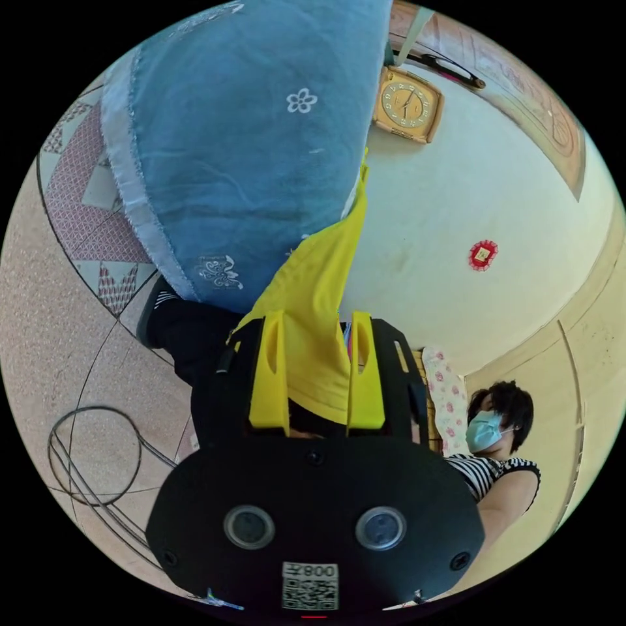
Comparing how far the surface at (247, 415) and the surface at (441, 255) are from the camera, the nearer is the surface at (247, 415).
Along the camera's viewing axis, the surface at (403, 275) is 134 centimeters out.
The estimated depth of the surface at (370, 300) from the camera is 165 centimeters.
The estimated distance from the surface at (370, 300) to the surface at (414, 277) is 47 centimeters.
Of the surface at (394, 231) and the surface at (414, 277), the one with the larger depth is the surface at (414, 277).
